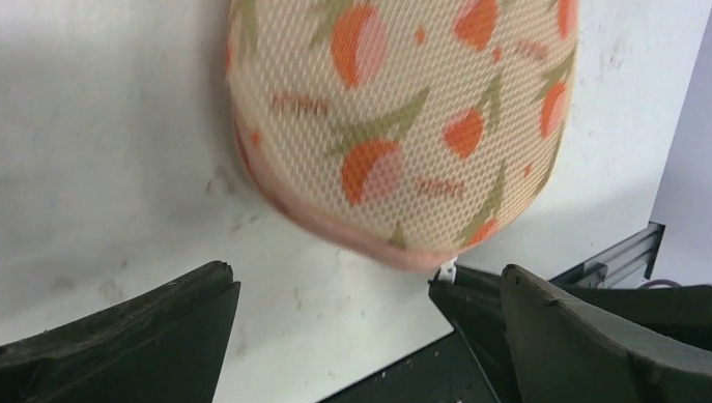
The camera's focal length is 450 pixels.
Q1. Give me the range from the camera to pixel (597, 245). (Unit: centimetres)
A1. 50.9

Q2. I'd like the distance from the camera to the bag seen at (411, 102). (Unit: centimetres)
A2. 17.3

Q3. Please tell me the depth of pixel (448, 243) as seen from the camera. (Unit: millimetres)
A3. 190

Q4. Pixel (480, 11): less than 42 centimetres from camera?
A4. yes

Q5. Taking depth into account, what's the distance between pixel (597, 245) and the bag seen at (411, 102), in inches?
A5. 17.1

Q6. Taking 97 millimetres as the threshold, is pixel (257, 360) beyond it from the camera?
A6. yes

